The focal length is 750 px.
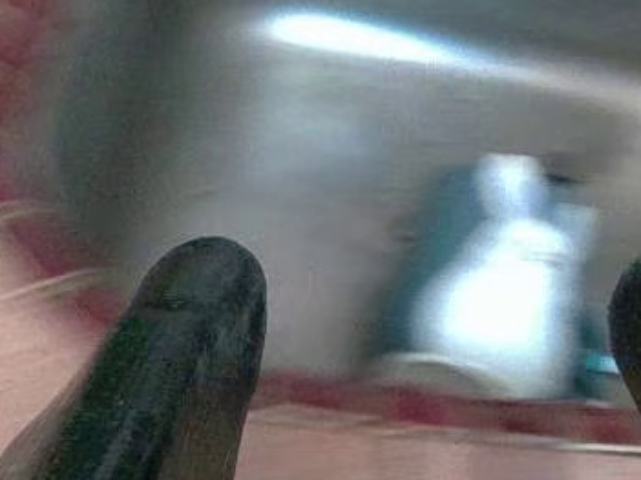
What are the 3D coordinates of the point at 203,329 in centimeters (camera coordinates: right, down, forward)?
(-1.2, 0.9, 7.9)

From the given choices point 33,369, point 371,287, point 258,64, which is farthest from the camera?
point 258,64

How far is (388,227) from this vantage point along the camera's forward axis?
0.373 meters

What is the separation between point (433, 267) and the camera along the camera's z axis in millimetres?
279

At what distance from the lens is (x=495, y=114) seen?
43.1 centimetres

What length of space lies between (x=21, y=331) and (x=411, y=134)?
1.041ft

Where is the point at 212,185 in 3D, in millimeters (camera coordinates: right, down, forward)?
(-50, -26, 354)

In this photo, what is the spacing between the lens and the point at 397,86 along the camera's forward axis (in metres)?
0.427

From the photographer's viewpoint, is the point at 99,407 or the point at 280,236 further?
the point at 280,236

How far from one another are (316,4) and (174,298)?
35.5cm

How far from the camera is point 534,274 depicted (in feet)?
0.926

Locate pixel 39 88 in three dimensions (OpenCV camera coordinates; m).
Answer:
(-0.061, -0.033, 0.166)

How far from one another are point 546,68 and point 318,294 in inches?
8.78

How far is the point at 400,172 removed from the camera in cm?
39.7

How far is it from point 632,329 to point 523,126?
35.3 centimetres

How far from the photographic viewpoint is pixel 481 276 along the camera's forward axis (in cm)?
27.3

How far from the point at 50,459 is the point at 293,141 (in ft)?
1.119

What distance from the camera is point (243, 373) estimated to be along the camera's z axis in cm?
9.4

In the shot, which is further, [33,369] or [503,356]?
[503,356]

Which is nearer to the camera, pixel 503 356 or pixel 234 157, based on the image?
pixel 503 356

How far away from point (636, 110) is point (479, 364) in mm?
277

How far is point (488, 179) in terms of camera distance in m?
0.303

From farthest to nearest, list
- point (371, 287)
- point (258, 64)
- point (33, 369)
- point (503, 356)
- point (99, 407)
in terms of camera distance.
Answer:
point (258, 64) → point (371, 287) → point (503, 356) → point (33, 369) → point (99, 407)
